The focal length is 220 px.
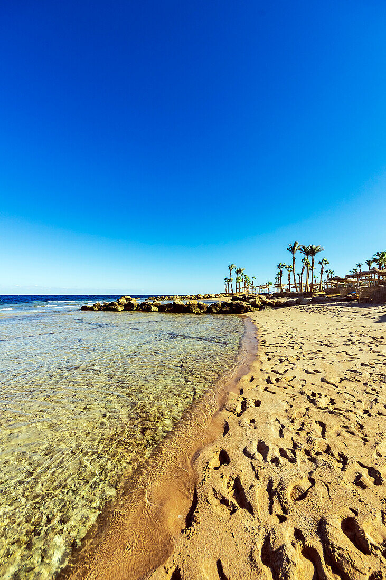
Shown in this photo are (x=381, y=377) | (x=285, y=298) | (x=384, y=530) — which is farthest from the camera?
(x=285, y=298)

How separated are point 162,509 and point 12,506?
5.81 feet

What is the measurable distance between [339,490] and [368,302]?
26812 millimetres

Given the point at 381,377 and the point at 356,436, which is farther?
the point at 381,377

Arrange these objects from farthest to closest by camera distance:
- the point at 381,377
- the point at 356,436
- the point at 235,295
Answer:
1. the point at 235,295
2. the point at 381,377
3. the point at 356,436

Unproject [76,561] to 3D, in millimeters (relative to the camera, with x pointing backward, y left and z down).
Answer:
(-2008, 1076, 2521)

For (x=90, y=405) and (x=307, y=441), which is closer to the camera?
(x=307, y=441)

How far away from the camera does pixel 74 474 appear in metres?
3.01

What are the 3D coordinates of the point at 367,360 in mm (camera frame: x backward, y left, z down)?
(-6547, -5278, 2129)

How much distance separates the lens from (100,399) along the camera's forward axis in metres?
5.13

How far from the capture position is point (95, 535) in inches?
88.4

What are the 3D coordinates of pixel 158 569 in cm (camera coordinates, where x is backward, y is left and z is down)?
(-191, 30, 246)

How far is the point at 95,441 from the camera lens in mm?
3693

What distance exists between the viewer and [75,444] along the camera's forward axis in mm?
3623

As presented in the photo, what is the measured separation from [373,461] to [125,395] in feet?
15.5

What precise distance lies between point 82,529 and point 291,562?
2067mm

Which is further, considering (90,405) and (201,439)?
(90,405)

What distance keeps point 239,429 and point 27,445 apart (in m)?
3.61

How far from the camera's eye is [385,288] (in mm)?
21797

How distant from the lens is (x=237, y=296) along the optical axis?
60.7 m

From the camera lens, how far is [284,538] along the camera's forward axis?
203 cm

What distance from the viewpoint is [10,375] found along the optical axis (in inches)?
262

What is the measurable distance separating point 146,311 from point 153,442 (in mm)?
26134
